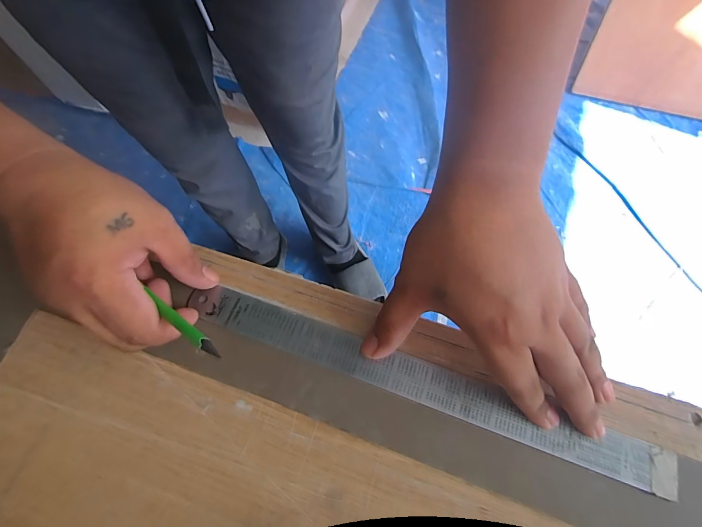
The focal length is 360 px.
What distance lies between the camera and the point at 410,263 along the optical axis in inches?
8.58

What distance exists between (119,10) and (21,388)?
14.22 inches

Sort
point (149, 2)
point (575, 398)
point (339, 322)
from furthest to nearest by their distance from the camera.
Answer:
point (149, 2) → point (339, 322) → point (575, 398)

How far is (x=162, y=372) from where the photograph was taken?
0.249 m

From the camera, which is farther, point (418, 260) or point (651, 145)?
point (651, 145)

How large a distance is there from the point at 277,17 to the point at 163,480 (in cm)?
46.3

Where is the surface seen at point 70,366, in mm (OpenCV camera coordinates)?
(-197, 72, 252)

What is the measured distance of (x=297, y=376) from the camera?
0.245 metres

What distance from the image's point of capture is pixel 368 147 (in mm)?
1113

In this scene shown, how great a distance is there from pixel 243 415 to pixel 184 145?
46.9cm

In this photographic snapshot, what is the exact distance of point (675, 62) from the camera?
1105 mm

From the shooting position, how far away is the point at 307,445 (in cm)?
22.9

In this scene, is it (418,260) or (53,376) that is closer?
(418,260)

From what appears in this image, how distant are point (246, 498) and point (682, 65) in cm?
155.6

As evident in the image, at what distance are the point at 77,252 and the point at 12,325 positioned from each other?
12.8 cm

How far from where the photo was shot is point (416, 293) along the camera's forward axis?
0.696 ft

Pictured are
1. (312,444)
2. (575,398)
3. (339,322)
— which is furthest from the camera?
(339,322)

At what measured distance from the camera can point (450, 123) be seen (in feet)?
0.680

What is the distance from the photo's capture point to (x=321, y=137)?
58.4 centimetres

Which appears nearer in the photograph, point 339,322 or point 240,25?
point 339,322

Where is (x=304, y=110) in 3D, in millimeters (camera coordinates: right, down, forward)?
(-67, -221, 519)

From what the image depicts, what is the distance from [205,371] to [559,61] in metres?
0.281

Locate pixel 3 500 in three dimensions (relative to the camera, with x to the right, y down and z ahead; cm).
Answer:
(-21.2, 14.4, 21.9)
